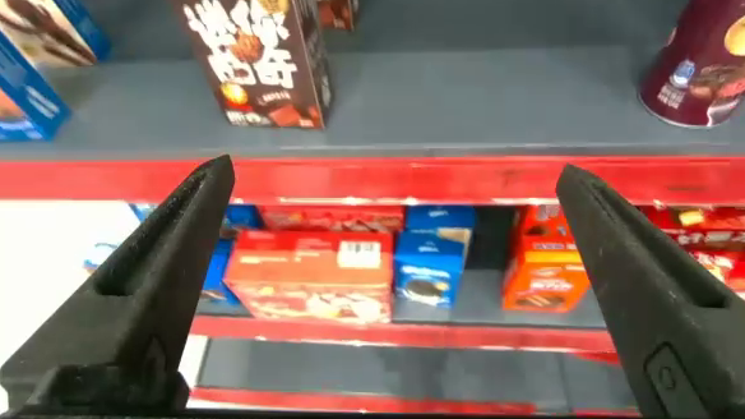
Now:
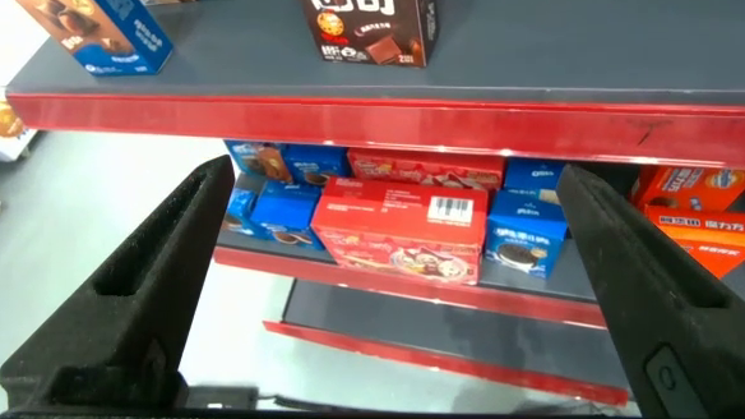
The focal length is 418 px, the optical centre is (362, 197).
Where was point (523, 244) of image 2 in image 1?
[428, 279]
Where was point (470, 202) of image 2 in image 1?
[376, 244]
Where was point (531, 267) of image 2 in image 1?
[437, 300]
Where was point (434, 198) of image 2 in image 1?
[343, 243]
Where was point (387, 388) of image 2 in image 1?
out of view
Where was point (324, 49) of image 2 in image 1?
[230, 115]
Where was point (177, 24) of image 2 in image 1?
[74, 89]
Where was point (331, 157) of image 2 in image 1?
[242, 211]
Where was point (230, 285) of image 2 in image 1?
hidden
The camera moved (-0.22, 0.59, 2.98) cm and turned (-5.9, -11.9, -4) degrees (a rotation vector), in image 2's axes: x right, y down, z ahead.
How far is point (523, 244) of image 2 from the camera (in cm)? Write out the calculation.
Same point in image 1: (428, 279)
Lens distortion: small
Without the rotation = (428, 279) rotated by (5.9, 11.9, 4) degrees = (515, 246)
Disparity in x = 515 - 523 = -8 px, too small to triangulate
Depth ~ 58.0 cm
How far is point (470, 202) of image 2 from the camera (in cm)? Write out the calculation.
Same point in image 1: (376, 244)
Lens distortion: small
Without the rotation = (376, 244) rotated by (5.9, 11.9, 4) degrees = (463, 205)
Disparity in x = 463 - 470 = -7 px, too small to triangulate
Depth ~ 56.3 cm
